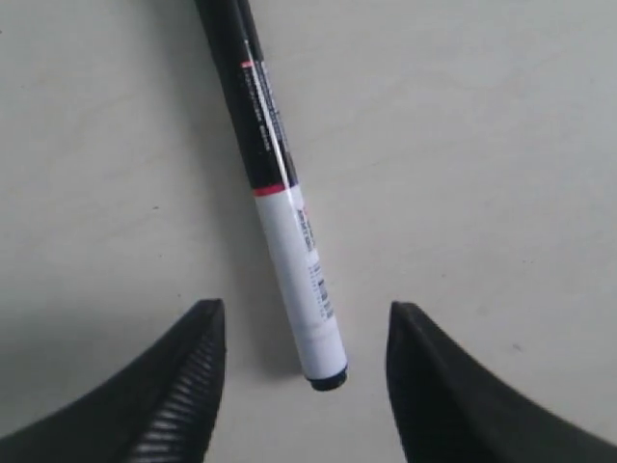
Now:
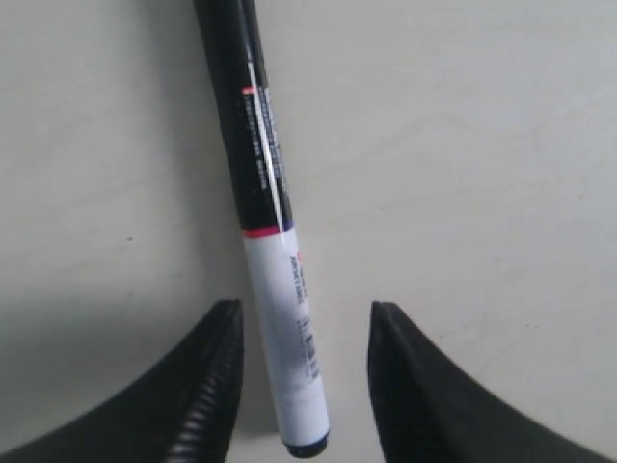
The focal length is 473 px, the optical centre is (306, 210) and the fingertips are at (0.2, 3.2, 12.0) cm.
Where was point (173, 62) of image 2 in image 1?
[177, 45]
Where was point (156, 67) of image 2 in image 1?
[163, 50]
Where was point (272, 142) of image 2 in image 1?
[271, 109]
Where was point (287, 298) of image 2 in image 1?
[298, 247]
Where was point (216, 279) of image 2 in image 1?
[233, 235]
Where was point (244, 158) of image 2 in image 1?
[248, 125]
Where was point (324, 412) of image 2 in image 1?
[340, 347]
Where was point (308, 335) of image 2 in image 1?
[320, 279]
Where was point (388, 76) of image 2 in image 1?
[376, 40]
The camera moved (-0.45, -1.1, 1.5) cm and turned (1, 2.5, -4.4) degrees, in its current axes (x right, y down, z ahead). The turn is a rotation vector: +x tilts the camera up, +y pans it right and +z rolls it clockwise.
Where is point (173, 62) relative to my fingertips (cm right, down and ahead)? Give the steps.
Match in image 1: (177, 45)
Lens distortion: small
Corrected for the turn = (177, 45) rotated by (-1, -2.5, 4.4) degrees = (168, 42)
Shift in y = 42 - 62 = -20 px
Pixels from centre = 42 - 210 = -168 px
Depth = (focal length * move down - pixels from centre * move ahead) / shift = (473 * (-1.1) - (-168) * 1.5) / (-20) = (-520.3 - (-252)) / (-20) = -268.3 / (-20) = 13.4 cm
Right of the camera = (x - centre x) * depth / focal length = (173 - 306) * 13.4 / 473 = -3.8 cm
Down from the camera = (y - centre y) * depth / focal length = (62 - 210) * 13.4 / 473 = -4.2 cm
Offset = (right, down, depth) - fingertips = (-3.8, -4.2, 13.4) - (0.2, 3.2, 12.0) = (-4.0, -7.4, 1.4) cm
Between the fingers? no
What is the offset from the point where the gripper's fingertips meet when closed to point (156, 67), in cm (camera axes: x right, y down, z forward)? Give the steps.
Match in image 1: (163, 50)
Lens distortion: small
Corrected for the turn = (163, 50) rotated by (-1, -2.5, 4.4) degrees = (154, 46)
Shift in y = 46 - 67 = -21 px
Pixels from centre = 46 - 210 = -164 px
Depth = (focal length * move down - pixels from centre * move ahead) / shift = (473 * (-1.1) - (-164) * 1.5) / (-21) = (-520.3 - (-246)) / (-21) = -274.3 / (-21) = 13.1 cm
Right of the camera = (x - centre x) * depth / focal length = (156 - 306) * 13.1 / 473 = -4.2 cm
Down from the camera = (y - centre y) * depth / focal length = (67 - 210) * 13.1 / 473 = -4.0 cm
Offset = (right, down, depth) - fingertips = (-4.2, -4.0, 13.1) - (0.2, 3.2, 12.0) = (-4.4, -7.2, 1.1) cm
Between the fingers? no
